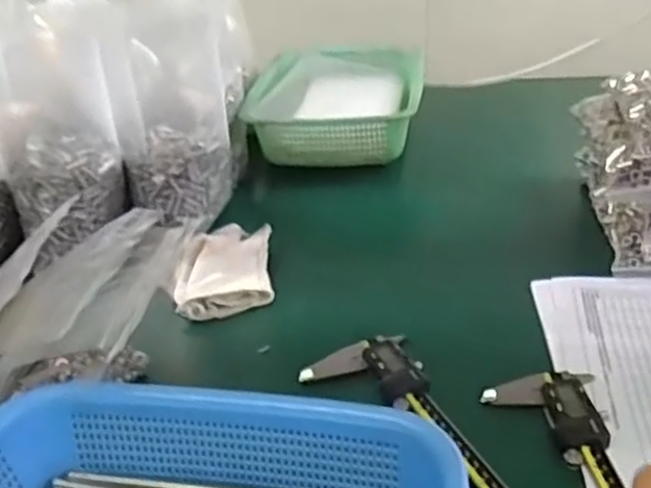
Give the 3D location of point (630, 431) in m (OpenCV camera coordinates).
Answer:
(0.208, 0.128, 0.460)

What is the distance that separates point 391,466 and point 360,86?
70.3 centimetres

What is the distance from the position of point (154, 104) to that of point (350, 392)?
0.379 meters

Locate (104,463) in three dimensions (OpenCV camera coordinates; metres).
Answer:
(-0.144, 0.143, 0.457)

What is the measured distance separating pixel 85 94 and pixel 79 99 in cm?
1.7

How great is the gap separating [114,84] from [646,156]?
1.589 feet

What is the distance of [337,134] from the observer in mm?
828

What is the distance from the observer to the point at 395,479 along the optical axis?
404 mm

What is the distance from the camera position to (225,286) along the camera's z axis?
63.3cm

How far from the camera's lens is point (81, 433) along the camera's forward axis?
0.448m

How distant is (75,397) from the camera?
0.441 m

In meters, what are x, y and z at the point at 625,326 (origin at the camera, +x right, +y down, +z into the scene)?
(0.246, 0.067, 0.553)

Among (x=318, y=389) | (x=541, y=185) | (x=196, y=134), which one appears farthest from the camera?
(x=541, y=185)

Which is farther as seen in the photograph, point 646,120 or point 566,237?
point 566,237

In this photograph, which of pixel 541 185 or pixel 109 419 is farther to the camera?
pixel 541 185

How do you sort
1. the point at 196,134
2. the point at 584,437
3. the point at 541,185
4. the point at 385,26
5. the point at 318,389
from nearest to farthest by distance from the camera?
the point at 584,437, the point at 318,389, the point at 196,134, the point at 541,185, the point at 385,26

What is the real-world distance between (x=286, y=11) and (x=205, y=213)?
1.854 metres

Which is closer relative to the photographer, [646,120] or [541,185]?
[646,120]

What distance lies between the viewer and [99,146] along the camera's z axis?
27.86 inches

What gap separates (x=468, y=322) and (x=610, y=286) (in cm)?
21.1

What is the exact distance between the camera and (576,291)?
60.1 centimetres

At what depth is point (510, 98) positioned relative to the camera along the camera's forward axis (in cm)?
82.9

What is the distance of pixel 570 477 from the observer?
431 millimetres
